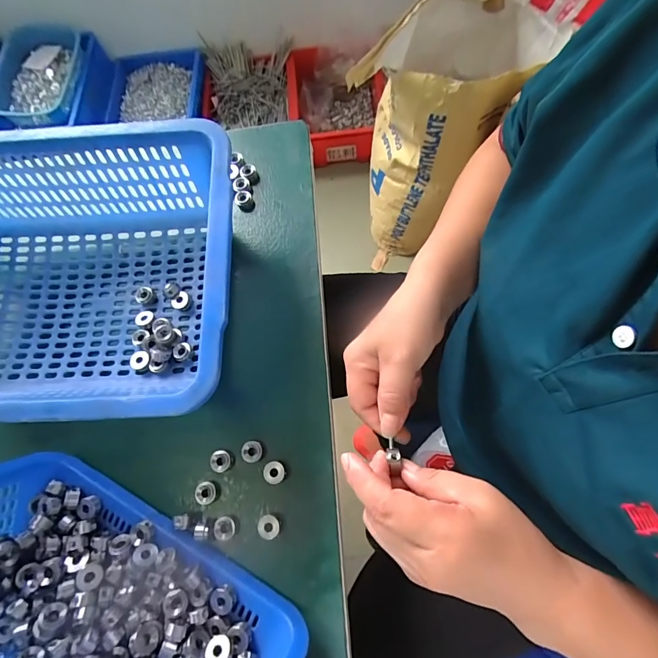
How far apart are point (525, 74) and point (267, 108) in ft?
2.97

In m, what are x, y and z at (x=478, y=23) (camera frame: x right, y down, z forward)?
(0.331, -0.677, 0.865)

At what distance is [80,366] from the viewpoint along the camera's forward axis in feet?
1.38

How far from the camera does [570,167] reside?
0.24 metres

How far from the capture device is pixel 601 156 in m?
0.22

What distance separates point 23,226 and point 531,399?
0.56 meters

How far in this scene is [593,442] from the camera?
212 millimetres

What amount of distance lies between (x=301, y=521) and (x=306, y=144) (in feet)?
1.40

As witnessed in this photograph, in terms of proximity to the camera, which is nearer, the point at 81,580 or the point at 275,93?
the point at 81,580

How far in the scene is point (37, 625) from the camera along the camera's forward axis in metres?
0.31

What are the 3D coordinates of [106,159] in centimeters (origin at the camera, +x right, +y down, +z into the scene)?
(-22.1, -16.9, 38.7)

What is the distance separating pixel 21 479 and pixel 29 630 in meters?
0.12

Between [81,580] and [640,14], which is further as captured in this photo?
[81,580]

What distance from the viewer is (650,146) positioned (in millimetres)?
193

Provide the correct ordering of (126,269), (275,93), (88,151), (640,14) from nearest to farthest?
1. (640,14)
2. (88,151)
3. (126,269)
4. (275,93)

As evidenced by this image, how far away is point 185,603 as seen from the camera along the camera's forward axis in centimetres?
32.5

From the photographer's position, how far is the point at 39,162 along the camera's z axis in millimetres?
391

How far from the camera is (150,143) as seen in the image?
0.37 m

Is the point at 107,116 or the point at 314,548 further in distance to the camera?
the point at 107,116

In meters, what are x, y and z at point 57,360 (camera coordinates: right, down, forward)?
(-0.298, 0.034, 0.427)

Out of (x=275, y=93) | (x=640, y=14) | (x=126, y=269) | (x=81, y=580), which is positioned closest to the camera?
(x=640, y=14)

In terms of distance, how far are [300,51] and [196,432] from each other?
5.216 ft

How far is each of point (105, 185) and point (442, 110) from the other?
0.65 meters
